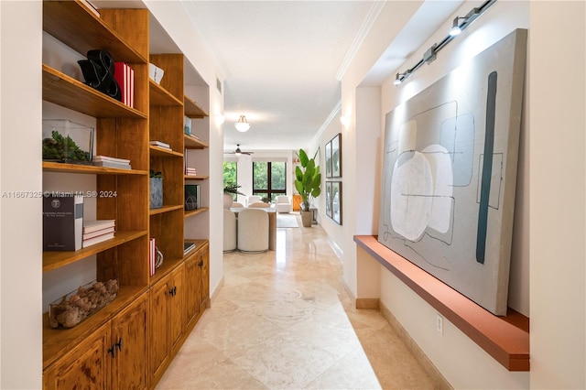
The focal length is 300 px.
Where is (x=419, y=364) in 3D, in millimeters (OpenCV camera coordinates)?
(921, 1234, 2195)

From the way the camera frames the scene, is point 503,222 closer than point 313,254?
Yes

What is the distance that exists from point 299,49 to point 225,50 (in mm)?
776

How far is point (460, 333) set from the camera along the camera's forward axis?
1768mm

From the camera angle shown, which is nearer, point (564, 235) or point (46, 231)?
point (564, 235)

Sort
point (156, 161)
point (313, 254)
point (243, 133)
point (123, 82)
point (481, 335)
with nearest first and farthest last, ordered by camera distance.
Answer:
point (481, 335), point (123, 82), point (156, 161), point (313, 254), point (243, 133)

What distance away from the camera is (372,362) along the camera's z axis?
223 cm

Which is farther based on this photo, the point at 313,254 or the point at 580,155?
the point at 313,254

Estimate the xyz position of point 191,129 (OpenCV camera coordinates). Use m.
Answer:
(-1.06, -0.69, 3.17)

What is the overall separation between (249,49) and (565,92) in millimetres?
2806

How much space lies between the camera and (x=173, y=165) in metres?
2.61

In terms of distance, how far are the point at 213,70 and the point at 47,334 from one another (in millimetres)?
2807

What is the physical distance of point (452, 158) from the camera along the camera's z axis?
69.1 inches

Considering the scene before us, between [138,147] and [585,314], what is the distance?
215 centimetres

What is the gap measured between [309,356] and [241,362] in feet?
1.69

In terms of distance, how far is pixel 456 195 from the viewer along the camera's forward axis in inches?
66.7

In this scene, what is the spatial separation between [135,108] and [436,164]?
75.6 inches

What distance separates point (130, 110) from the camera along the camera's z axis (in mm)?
1684

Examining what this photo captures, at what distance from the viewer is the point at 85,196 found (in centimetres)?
181

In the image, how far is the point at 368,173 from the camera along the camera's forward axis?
318 cm

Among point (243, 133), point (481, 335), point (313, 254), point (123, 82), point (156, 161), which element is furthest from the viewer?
point (243, 133)

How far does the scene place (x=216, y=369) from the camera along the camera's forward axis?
217 cm

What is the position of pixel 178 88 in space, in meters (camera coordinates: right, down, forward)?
(-0.96, -0.89, 2.52)
